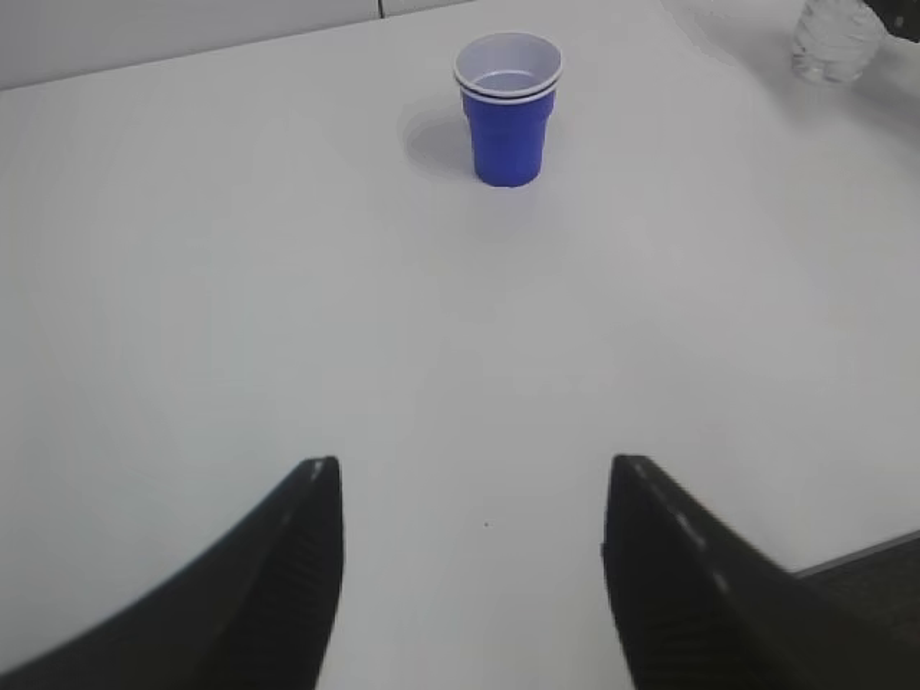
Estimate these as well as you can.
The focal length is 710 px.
Prompt: If a vertical line is drawn on the image halfway between the cup and the bottle at x=838, y=36, is the cup to its right or left?
Response: left

Prompt: Would moving the cup rightward in the camera view bring it horizontally closer to the bottle at x=838, y=36?
Response: yes

